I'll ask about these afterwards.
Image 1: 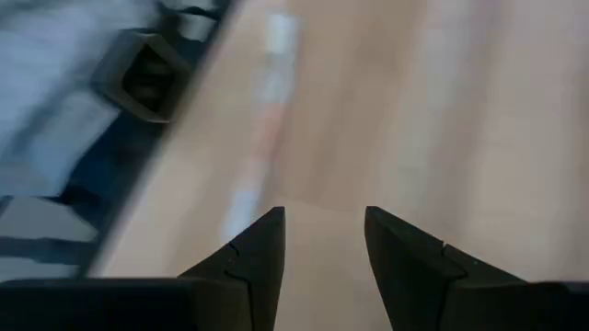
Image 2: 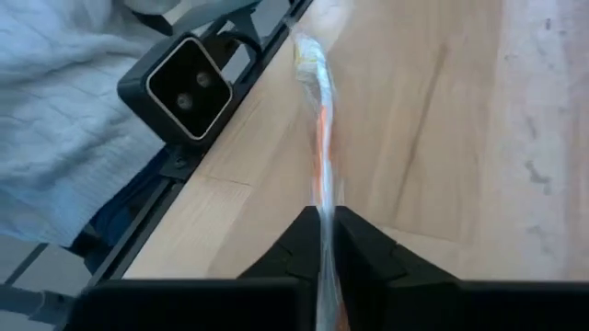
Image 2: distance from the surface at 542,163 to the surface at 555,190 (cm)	1
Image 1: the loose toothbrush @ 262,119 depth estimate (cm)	18
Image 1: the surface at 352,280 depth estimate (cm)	13
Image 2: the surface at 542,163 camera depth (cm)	10
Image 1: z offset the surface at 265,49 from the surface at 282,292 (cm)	6
